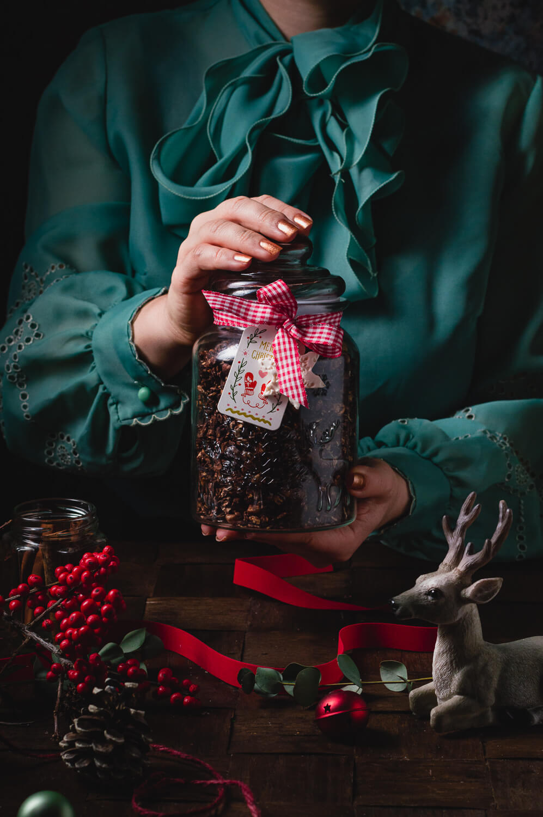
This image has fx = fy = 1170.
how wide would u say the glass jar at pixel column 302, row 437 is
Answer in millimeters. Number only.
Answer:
114
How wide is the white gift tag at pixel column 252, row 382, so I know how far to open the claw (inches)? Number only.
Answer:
1.7
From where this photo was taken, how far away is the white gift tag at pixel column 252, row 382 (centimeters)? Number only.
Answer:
77.8
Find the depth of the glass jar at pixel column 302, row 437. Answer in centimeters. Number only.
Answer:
80.1
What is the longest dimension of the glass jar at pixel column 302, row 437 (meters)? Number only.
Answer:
0.199
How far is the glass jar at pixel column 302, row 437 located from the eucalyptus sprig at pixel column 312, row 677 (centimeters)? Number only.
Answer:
16.0
